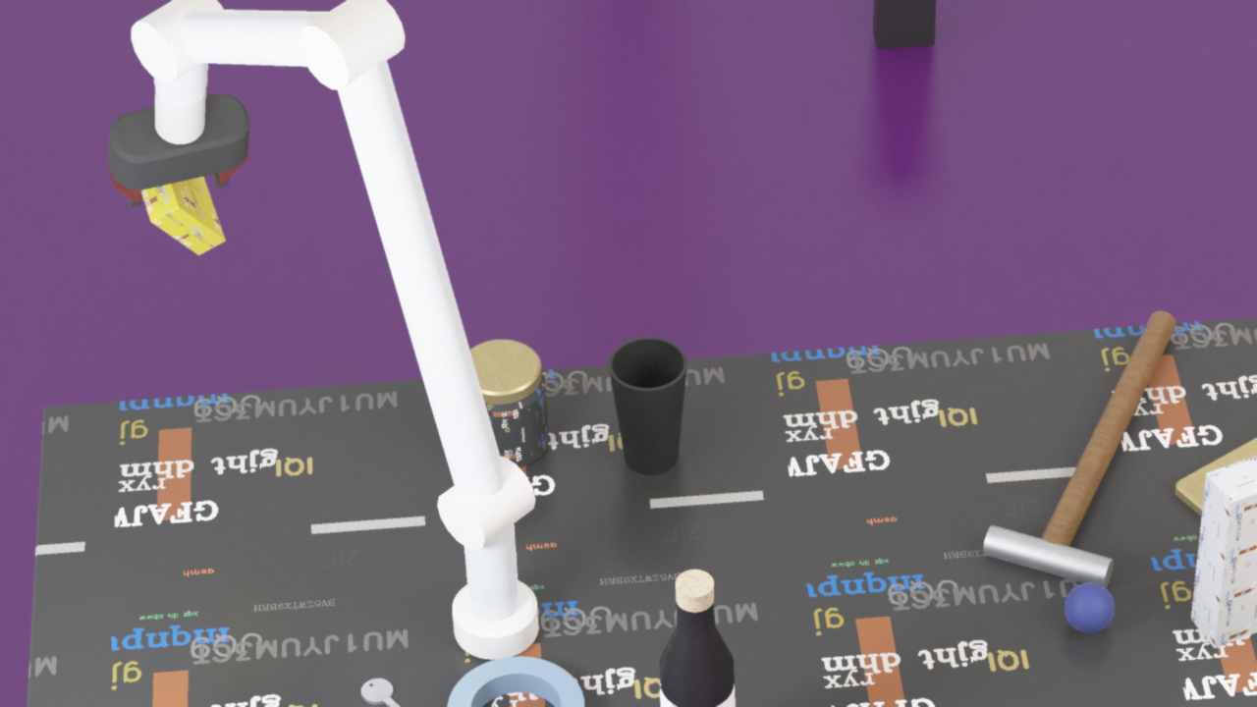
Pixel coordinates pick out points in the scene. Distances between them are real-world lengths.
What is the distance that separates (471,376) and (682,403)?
32.7 centimetres

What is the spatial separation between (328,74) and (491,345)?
52.5 cm

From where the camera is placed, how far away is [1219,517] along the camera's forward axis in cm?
308.9

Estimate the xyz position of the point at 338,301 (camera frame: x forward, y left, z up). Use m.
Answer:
(4.675, 0.364, 0.065)

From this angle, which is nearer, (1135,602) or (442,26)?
(1135,602)

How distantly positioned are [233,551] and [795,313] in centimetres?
146.3

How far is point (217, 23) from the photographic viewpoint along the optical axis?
295.8 cm

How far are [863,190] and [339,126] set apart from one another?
0.703 meters

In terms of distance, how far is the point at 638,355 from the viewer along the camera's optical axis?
10.920 ft

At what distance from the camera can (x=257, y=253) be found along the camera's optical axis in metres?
4.747

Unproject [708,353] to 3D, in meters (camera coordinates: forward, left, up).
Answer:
(4.585, -0.098, 0.001)

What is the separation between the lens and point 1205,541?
312.8cm

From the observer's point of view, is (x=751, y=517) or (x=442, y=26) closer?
(x=751, y=517)

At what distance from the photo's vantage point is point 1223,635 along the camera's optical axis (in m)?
3.172

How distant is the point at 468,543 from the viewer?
10.193 ft

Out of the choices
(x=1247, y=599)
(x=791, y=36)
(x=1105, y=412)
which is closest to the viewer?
(x=1247, y=599)

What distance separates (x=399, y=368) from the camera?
4581 mm
